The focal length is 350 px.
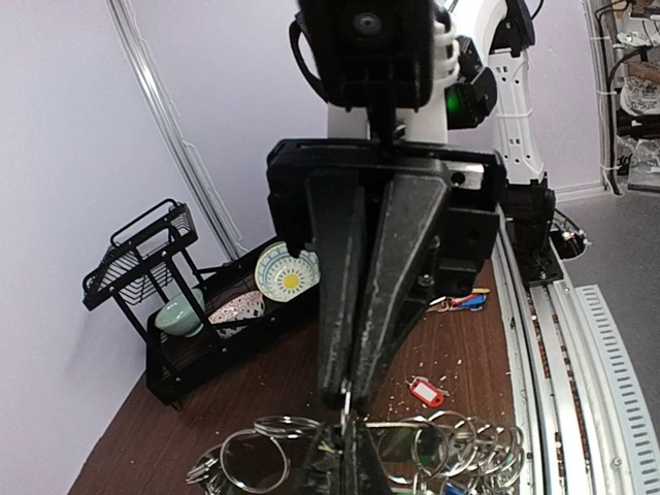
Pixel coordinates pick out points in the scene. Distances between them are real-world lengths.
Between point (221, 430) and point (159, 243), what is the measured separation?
0.45 metres

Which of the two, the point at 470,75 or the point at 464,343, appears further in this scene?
the point at 464,343

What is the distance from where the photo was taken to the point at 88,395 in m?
0.51

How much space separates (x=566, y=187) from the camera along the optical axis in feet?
2.17

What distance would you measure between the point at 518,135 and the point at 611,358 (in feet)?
1.05

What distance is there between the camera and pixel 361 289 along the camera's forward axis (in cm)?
10.4

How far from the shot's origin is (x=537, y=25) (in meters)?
0.50

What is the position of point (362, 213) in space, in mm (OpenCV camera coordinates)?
(7, -14, 114)

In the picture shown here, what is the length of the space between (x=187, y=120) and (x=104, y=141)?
23.9 centimetres

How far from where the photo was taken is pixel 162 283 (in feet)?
2.38

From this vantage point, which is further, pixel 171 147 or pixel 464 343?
pixel 171 147

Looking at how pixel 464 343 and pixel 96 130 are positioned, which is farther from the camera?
pixel 96 130

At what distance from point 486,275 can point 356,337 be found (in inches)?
20.29

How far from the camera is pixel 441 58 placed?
0.10m

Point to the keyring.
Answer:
(454, 442)

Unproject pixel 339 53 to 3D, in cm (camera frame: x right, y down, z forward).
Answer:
(0.0, -5.7, 8.5)

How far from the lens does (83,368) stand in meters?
0.52

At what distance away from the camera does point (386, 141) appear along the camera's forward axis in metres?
0.13
